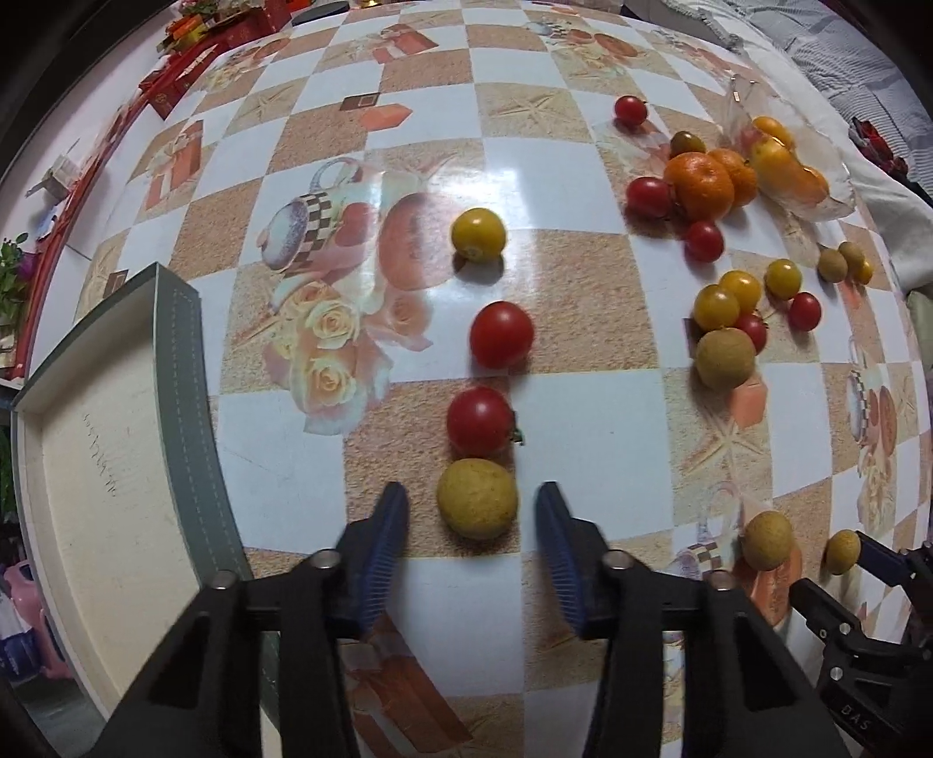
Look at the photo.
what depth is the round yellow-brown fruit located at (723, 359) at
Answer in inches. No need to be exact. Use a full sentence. The z-distance from the camera to the round yellow-brown fruit located at (723, 359) is 4 in.
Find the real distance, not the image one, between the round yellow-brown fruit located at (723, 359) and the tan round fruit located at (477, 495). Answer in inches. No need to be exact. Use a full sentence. As the crow flies, the round yellow-brown fruit located at (723, 359) to the tan round fruit located at (477, 495) is 4 in.
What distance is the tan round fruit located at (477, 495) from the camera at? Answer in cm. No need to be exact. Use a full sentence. In this image, the depth of the tan round fruit located at (477, 495) is roughly 11 cm.
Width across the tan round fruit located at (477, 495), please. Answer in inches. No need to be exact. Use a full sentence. The estimated width of the tan round fruit located at (477, 495) is 1 in.
